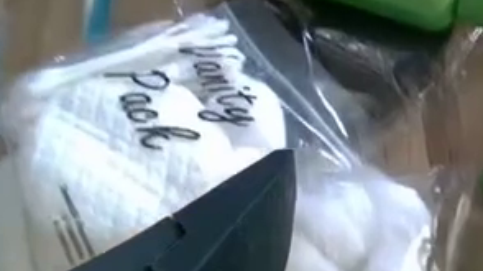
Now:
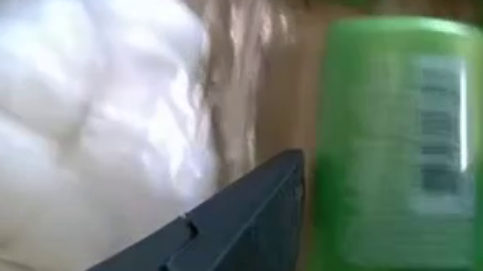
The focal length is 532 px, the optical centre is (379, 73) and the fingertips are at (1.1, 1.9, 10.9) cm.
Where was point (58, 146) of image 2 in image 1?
out of view
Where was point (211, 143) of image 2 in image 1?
out of view
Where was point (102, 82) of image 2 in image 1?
[376, 242]
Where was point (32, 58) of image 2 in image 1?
[339, 221]
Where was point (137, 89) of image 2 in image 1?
[393, 249]
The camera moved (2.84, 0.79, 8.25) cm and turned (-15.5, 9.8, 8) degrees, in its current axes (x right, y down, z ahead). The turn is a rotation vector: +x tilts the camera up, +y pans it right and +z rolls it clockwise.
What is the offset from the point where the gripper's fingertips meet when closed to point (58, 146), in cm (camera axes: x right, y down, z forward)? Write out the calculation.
Match in image 1: out of view, so can't triangulate
Depth by eye ≈ 10.4 cm
Right of the camera = (x − centre x) × depth ÷ focal length = (58 − 379) × 10.4 ÷ 532 = -6.3 cm
Down from the camera = (y − centre y) × depth ÷ focal length = (146 − 73) × 10.4 ÷ 532 = 1.4 cm
From the fingertips = (right, down, depth) − fingertips = (-6.3, 1.4, 10.4) − (1.1, 1.9, 10.9) = (-7.4, -0.5, -0.5) cm
Between the fingers? no
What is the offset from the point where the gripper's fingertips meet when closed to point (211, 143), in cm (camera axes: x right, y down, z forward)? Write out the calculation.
Match in image 1: out of view, so can't triangulate
Depth by eye ≈ 11.7 cm
Right of the camera = (x − centre x) × depth ÷ focal length = (211 − 379) × 11.7 ÷ 532 = -3.7 cm
Down from the camera = (y − centre y) × depth ÷ focal length = (143 − 73) × 11.7 ÷ 532 = 1.5 cm
From the fingertips = (right, down, depth) − fingertips = (-3.7, 1.5, 11.7) − (1.1, 1.9, 10.9) = (-4.8, -0.4, 0.8) cm
Between the fingers? maybe
